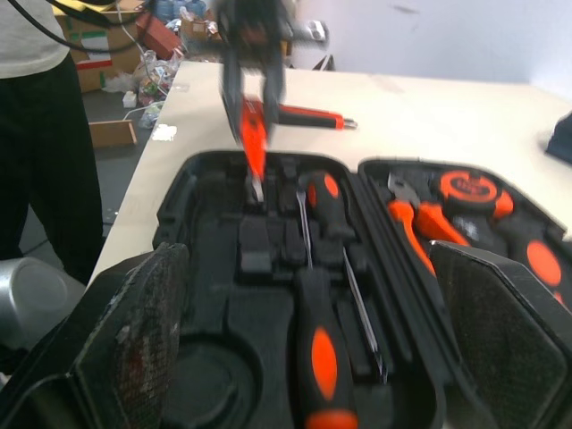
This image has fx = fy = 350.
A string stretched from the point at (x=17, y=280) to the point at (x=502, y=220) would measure 42.2 cm.
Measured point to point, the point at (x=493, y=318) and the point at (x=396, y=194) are 23.3 cm apart.
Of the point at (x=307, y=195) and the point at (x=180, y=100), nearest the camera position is the point at (x=307, y=195).
